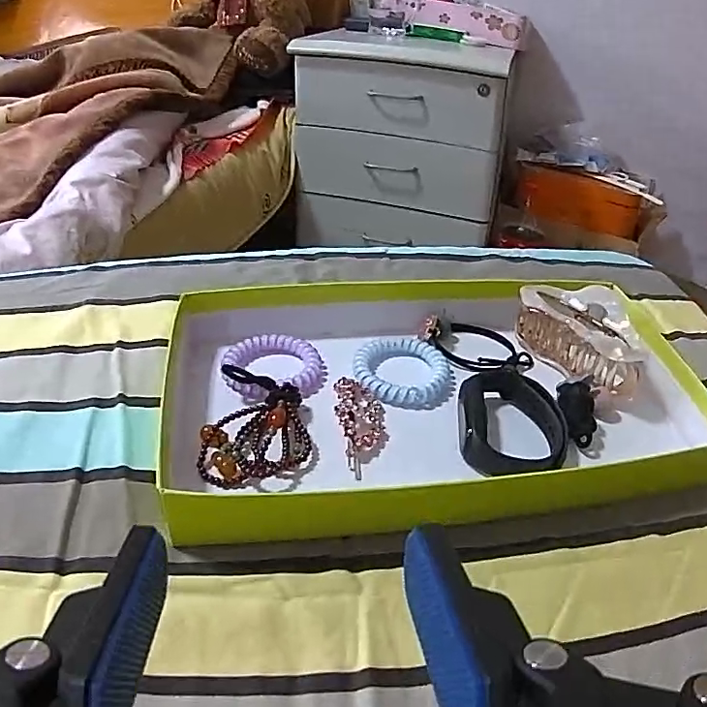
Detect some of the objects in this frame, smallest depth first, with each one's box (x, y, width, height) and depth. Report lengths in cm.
1. brown beaded bracelet: [197, 365, 117, 124]; 26.9 cm
2. purple spiral hair tie: [223, 334, 103, 68]; 30.6 cm
3. blue spiral hair tie: [353, 337, 100, 73]; 32.5 cm
4. black fitness band: [419, 315, 115, 56]; 33.6 cm
5. gray drawer cabinet: [290, 32, 223, 214]; 100.0 cm

